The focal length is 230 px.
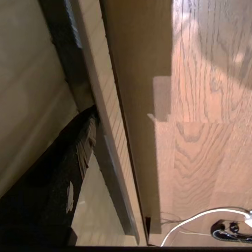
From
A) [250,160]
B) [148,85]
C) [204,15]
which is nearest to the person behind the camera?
[204,15]

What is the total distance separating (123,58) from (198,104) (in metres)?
0.176

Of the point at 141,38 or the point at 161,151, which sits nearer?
the point at 141,38

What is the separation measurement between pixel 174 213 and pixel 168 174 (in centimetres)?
27.2

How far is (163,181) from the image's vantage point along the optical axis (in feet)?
2.276

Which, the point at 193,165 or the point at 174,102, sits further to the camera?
the point at 193,165

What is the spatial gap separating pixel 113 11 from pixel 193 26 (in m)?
0.124

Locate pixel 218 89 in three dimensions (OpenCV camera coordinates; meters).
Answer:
(0.180, -0.072, 0.424)

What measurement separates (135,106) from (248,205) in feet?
1.844

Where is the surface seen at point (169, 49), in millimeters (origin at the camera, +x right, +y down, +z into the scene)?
(75, -130, 381)

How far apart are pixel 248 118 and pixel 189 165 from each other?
216 millimetres

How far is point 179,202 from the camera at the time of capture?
30.67 inches

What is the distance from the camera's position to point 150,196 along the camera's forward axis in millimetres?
776

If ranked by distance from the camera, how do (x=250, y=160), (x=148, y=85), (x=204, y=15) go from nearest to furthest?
(x=204, y=15)
(x=148, y=85)
(x=250, y=160)

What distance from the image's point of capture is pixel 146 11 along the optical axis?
344 millimetres

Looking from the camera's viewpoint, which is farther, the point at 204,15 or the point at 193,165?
the point at 193,165

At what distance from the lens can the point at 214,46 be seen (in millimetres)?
364

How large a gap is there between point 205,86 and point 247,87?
3.22 inches

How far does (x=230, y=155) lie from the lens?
22.02 inches

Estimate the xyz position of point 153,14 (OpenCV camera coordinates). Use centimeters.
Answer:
(4.3, -16.8, 34.4)

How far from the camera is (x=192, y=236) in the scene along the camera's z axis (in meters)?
0.985

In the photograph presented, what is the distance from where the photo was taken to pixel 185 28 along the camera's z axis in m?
0.351

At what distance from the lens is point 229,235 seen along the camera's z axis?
34.64 inches
